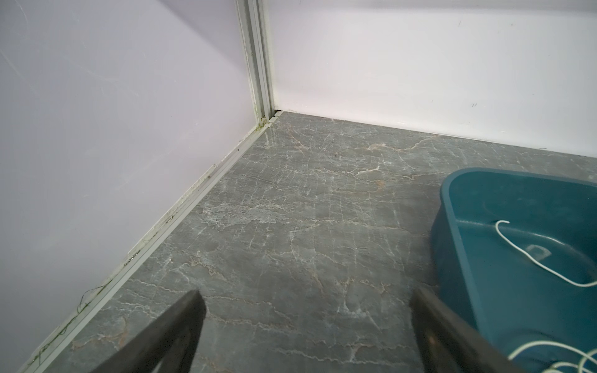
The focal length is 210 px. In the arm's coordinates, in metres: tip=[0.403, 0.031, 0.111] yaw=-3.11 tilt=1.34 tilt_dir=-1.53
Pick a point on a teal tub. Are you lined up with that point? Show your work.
Teal tub: at (513, 301)
Going straight down, the gripper lands at: (303, 363)
Gap right in the image ≈ 0.178 m
Gap up in the image ≈ 0.035 m
Image right, in the arm's axes = (cos(yaw), sin(yaw)) = (cos(-3.11), sin(-3.11)) = (-1.000, -0.032)
Image up, in the arm's axes = (-sin(yaw), cos(yaw)) = (0.032, -1.000)
Move = gap right · image right + gap up · image up = 0.178 · (-1.000, -0.032) + 0.035 · (0.032, -1.000) = (-0.177, -0.041) m
New position = tip + move = (0.403, 0.031) + (-0.177, -0.041) = (0.226, -0.010) m
Distance to move = √((-0.177)² + (-0.041)²) = 0.182 m
Lined up (within 0.02 m)? 0.182 ≥ 0.02, so no
